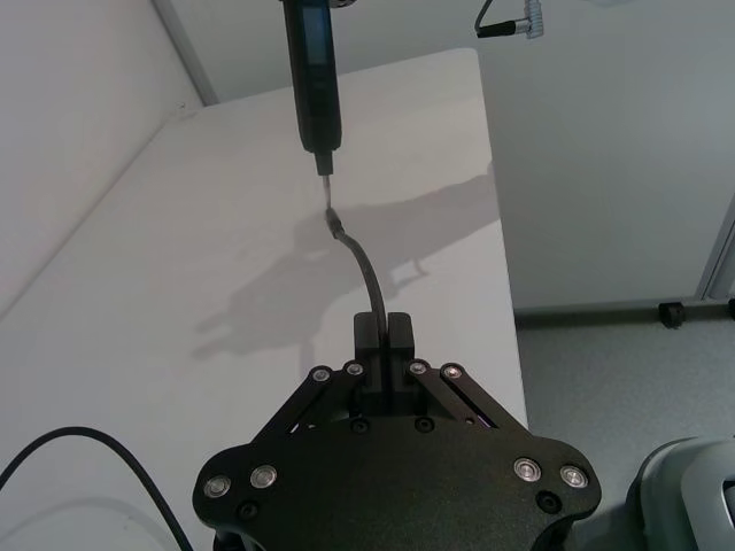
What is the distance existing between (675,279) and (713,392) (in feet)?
0.89

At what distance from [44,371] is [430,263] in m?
0.37

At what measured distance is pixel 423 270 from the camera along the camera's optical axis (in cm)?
39.0

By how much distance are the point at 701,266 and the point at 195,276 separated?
113.7 cm

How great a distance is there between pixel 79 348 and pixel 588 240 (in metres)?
1.02

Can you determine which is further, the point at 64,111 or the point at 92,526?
the point at 64,111

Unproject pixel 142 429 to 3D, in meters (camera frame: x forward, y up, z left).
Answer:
(0.350, -0.119, 0.174)

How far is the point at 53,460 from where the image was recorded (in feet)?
1.14

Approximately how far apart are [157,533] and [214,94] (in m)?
0.81

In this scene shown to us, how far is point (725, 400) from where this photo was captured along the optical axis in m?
1.01

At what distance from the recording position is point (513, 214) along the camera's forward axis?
1.04 metres

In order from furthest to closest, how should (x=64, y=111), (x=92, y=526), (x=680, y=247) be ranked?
(x=680, y=247)
(x=64, y=111)
(x=92, y=526)

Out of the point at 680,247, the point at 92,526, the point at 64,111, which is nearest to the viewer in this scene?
the point at 92,526

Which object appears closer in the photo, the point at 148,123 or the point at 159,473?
the point at 159,473

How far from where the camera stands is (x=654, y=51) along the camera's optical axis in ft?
2.56

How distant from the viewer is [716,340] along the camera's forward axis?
113.0cm

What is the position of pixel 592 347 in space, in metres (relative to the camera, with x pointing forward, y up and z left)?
(1.186, -0.184, -0.596)

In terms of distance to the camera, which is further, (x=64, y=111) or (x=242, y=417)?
(x=64, y=111)

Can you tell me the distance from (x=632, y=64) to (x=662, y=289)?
0.59 m

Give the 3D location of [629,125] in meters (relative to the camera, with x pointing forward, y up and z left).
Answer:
(0.871, 0.296, -0.513)

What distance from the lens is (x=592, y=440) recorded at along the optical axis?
1.01 meters

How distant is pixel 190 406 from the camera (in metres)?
0.36

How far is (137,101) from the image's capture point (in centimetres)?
77.2
